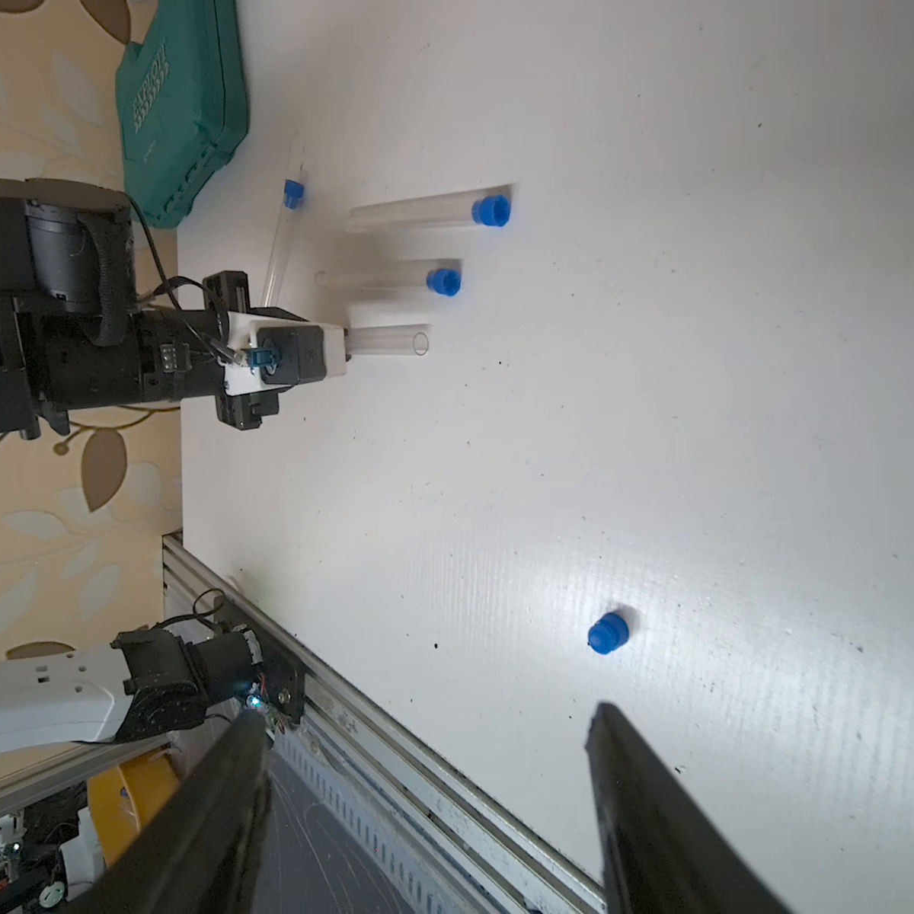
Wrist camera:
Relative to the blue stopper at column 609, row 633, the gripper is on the left.
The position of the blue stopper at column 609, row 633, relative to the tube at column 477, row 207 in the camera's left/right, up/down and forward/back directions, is 64 mm right, 221 mm down and 36 mm back.
